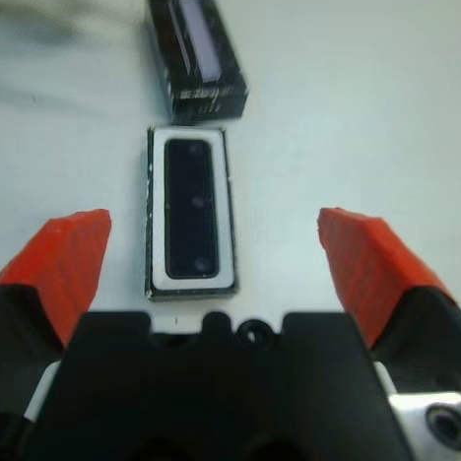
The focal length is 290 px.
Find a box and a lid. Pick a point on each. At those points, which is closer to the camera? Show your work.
Box: pixel (156, 226), depth ≈ 15.8 cm
Lid: pixel (195, 55), depth ≈ 19.8 cm
Depths: 15.8 < 19.8
Closer to the camera: box
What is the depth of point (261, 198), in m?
0.19
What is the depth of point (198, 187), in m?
0.17
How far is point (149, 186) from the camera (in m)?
0.17
